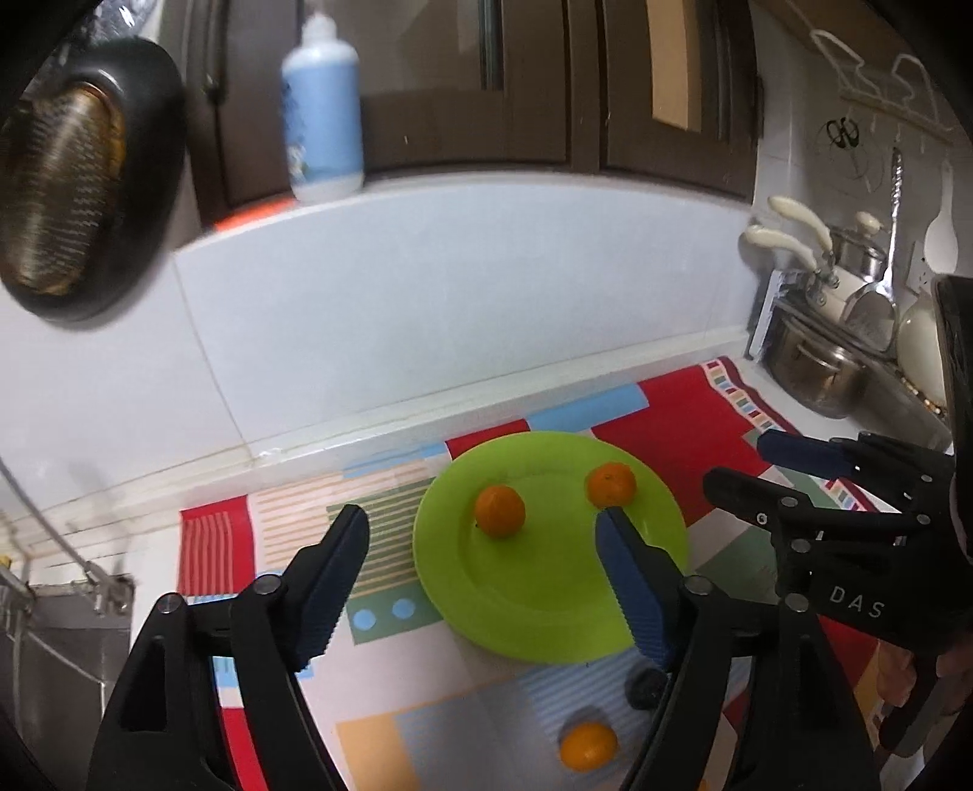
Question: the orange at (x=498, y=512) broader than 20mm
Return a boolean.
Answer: true

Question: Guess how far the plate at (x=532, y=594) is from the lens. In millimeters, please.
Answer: 248mm

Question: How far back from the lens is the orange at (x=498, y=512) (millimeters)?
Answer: 275mm

